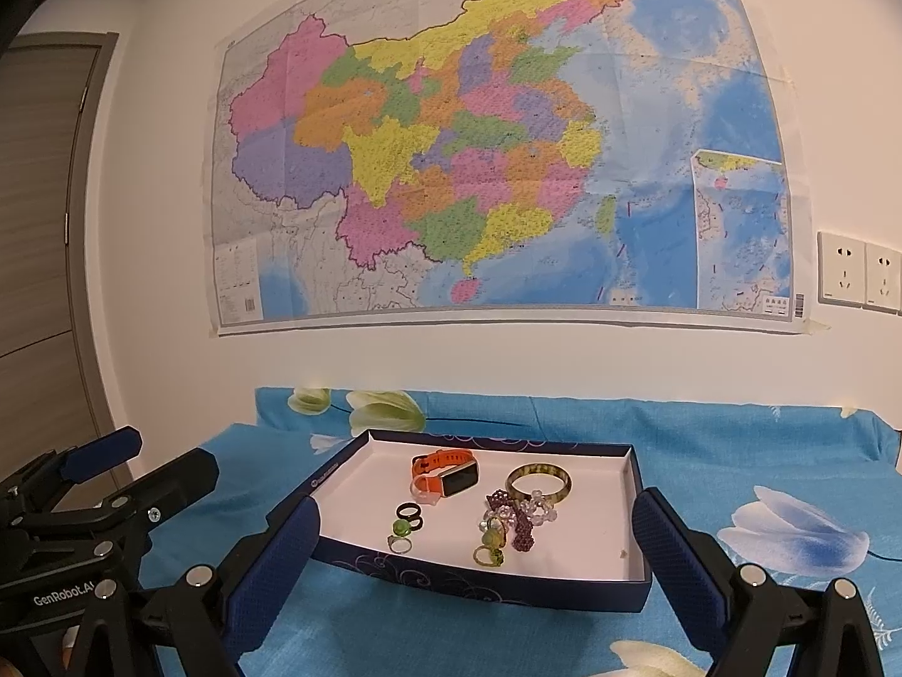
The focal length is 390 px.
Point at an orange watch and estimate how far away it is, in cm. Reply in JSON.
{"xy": [458, 476], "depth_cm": 35.6}
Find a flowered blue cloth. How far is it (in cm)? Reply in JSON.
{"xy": [375, 674], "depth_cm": 17.6}
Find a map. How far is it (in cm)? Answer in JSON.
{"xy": [441, 137], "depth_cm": 39.7}
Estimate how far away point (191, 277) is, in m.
0.604
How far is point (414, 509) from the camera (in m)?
0.336
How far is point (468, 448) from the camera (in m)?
0.410
